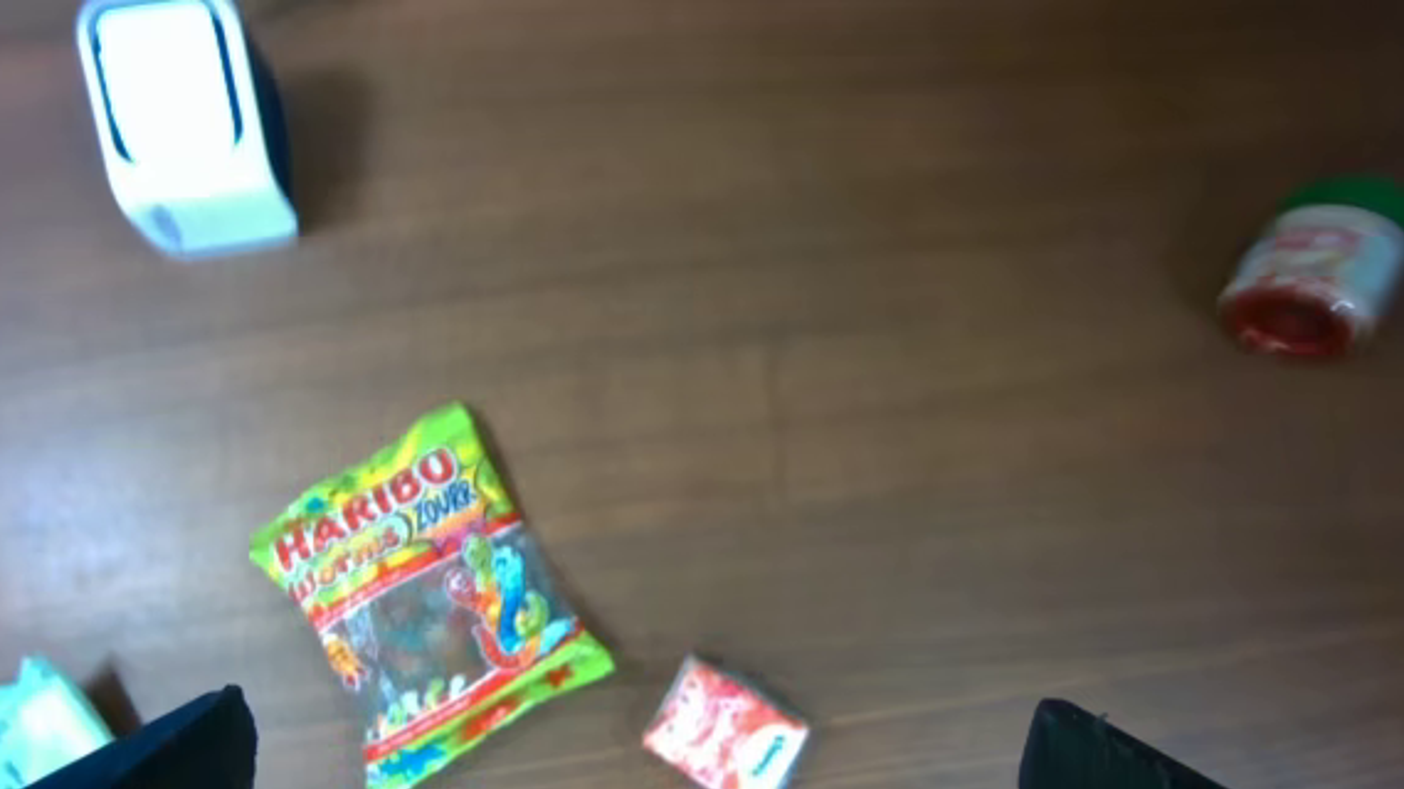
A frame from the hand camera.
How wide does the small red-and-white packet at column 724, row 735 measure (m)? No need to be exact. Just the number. 0.07
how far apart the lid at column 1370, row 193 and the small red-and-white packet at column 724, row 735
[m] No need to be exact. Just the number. 0.48
